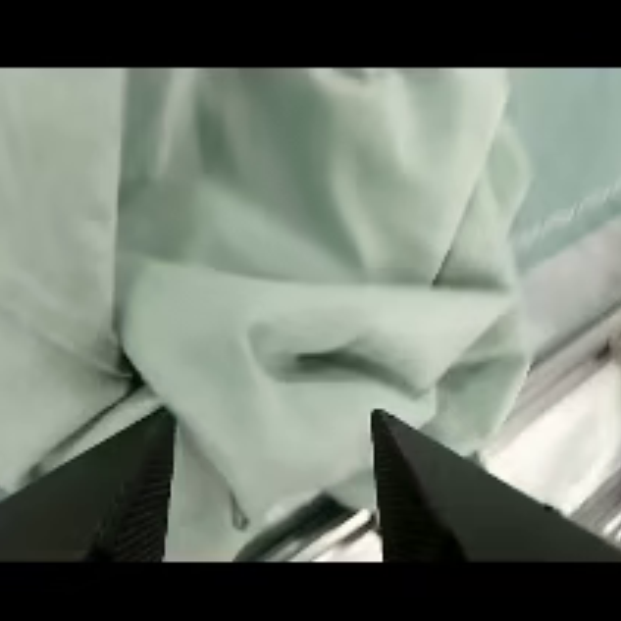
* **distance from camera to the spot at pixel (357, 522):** 14.0 in
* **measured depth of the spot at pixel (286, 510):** 13.1 in
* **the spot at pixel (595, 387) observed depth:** 18.8 in
